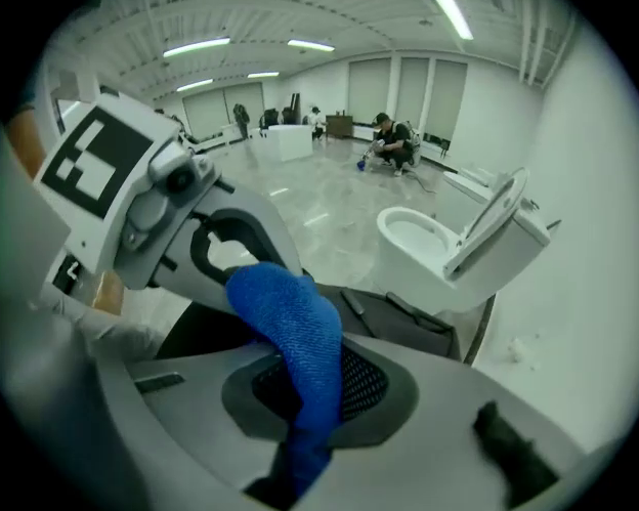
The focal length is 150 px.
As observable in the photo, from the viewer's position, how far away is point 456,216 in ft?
3.44

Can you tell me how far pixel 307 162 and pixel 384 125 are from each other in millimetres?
1359

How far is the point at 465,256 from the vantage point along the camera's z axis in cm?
37.6

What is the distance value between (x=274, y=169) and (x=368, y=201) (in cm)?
160.9

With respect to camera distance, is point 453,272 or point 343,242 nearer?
point 453,272

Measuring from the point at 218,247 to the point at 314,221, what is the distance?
2.868 feet

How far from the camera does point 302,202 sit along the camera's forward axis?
154.8cm

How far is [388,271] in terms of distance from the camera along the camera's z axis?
719mm

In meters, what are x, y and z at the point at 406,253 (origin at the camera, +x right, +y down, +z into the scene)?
(0.349, -0.009, 0.571)

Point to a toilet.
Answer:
(455, 251)

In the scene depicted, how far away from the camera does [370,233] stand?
1.21 m

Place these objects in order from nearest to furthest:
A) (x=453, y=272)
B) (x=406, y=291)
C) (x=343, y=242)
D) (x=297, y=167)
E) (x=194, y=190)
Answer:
(x=194, y=190) < (x=453, y=272) < (x=406, y=291) < (x=343, y=242) < (x=297, y=167)

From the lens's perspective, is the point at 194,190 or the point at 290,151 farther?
the point at 290,151

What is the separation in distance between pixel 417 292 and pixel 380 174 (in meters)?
2.03

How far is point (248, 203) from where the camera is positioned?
4.41 inches

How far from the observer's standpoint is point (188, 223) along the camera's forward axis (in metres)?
0.09

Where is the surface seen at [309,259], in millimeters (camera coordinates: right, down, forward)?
(-67, 28, 1062)

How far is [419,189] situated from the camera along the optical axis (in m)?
1.76

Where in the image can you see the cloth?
(295, 332)
